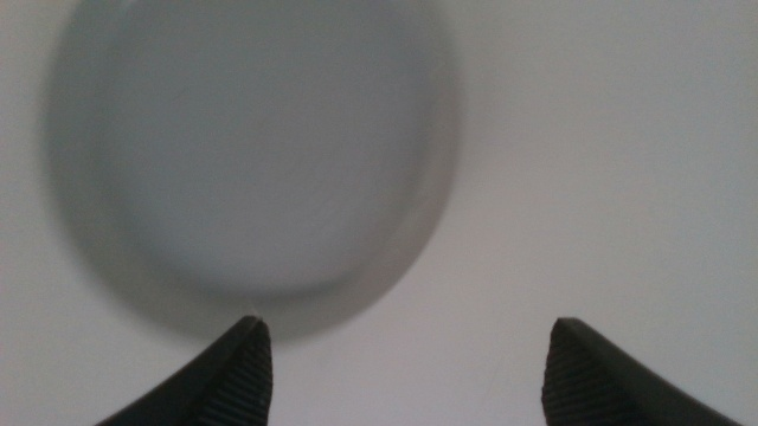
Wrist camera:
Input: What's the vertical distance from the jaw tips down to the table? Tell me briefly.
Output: The drop is 13.2 centimetres.
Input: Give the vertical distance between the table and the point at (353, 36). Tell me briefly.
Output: Its height is 0.0 centimetres.
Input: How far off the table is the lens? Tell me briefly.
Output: It's 24.9 centimetres up.
